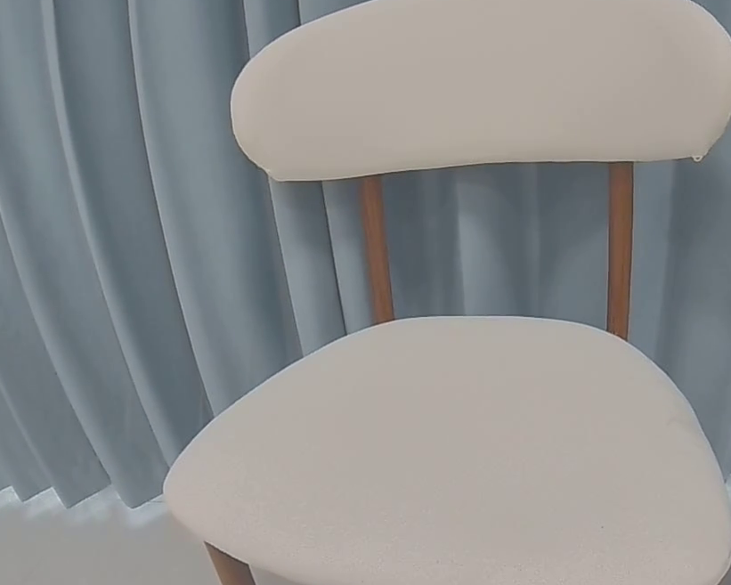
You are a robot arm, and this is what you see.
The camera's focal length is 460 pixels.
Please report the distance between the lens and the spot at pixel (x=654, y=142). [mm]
Close to 372 mm.

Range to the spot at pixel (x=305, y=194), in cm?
Somewhere near 61.1 cm.

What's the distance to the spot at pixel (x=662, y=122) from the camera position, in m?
I'd estimate 0.359 m.

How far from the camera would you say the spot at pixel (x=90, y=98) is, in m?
0.649 m from the camera.

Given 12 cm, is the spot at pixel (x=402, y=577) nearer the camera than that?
No

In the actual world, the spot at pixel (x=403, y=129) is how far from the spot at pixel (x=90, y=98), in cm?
The distance is about 49.8 cm.

